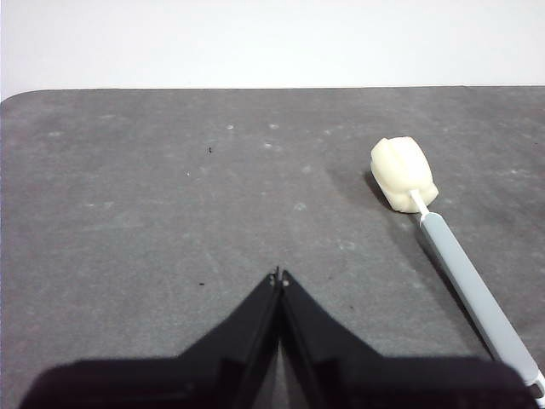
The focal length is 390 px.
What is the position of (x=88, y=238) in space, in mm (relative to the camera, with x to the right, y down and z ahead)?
(-163, 28, 333)

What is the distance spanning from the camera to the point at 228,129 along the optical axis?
1.821 ft

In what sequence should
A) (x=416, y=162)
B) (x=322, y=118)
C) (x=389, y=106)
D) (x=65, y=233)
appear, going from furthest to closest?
1. (x=389, y=106)
2. (x=322, y=118)
3. (x=416, y=162)
4. (x=65, y=233)

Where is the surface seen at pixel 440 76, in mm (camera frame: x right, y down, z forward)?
(312, -249, 751)

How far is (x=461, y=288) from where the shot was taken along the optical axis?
281 mm

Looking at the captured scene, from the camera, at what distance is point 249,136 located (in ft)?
1.760

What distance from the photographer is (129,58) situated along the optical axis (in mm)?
670

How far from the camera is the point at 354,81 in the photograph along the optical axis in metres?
0.735

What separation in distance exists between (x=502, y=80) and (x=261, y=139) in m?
0.551

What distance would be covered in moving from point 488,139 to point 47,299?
0.562 meters

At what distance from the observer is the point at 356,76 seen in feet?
2.397

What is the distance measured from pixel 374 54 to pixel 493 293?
1.775 ft

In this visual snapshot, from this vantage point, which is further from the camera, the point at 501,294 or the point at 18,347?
the point at 501,294

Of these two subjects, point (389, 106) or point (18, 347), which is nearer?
point (18, 347)

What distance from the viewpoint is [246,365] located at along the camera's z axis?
76mm

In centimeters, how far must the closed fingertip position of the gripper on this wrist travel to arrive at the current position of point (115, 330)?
17.1

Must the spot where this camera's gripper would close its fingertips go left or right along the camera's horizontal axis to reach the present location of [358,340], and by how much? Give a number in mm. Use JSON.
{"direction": "right", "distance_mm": 18}

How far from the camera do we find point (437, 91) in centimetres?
74.2

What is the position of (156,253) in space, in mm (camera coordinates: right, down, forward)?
(-101, 40, 320)

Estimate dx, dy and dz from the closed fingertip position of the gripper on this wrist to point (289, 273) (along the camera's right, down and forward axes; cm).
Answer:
(0.9, 2.7, 17.4)

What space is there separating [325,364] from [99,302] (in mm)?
251

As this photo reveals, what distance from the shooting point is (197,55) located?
680 mm

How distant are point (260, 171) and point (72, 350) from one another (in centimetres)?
26.7

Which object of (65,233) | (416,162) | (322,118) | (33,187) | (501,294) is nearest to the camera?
(501,294)

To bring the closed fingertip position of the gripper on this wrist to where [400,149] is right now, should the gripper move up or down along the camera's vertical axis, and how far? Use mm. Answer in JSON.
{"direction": "up", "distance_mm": 82}

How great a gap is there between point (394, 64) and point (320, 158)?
356 millimetres

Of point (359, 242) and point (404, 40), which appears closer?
point (359, 242)
